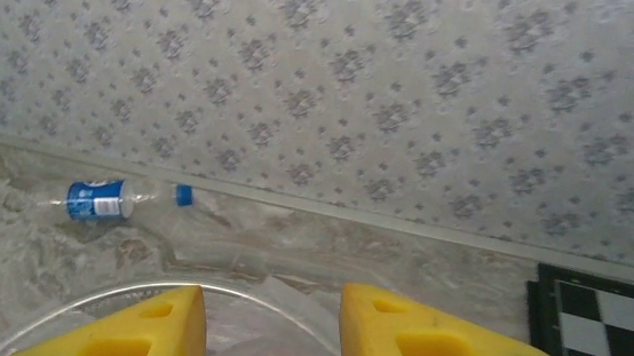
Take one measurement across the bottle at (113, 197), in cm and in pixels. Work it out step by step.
True span: about 5.5 cm
Opposite edges: (113, 180), (115, 219)
Span in the image = sqrt((115 - 113)^2 + (219 - 180)^2) = 39 px
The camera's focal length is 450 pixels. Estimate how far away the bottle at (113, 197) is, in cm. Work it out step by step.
Depth = focal length * true span / span in the image = 450 * 5.5 / 39 = 63.5 cm
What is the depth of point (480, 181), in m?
0.570
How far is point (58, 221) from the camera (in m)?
0.668
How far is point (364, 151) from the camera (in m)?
0.600
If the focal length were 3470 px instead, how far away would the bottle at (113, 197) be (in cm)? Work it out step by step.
Depth = focal length * true span / span in the image = 3470 * 5.5 / 39 = 489.4 cm
